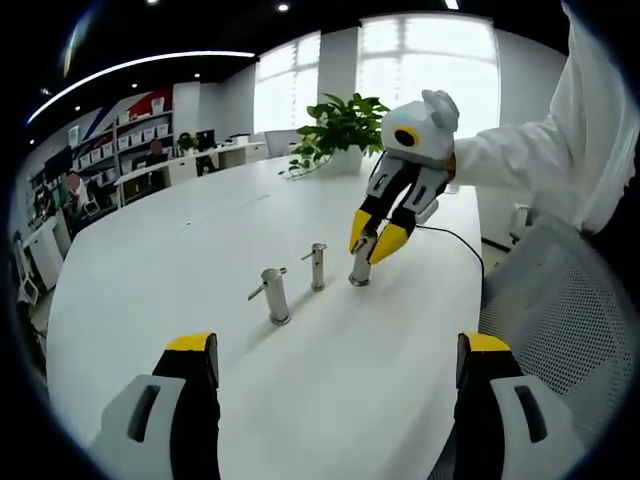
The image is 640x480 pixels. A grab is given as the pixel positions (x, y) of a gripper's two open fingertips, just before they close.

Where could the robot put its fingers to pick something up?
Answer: [[254, 284], [294, 314]]

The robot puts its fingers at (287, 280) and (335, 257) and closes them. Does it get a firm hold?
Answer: Yes

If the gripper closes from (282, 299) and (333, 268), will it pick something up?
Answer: No

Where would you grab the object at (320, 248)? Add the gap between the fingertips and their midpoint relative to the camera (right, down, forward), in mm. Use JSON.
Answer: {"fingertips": [[295, 270], [333, 268]], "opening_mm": 46, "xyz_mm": [-22, 30, 251]}

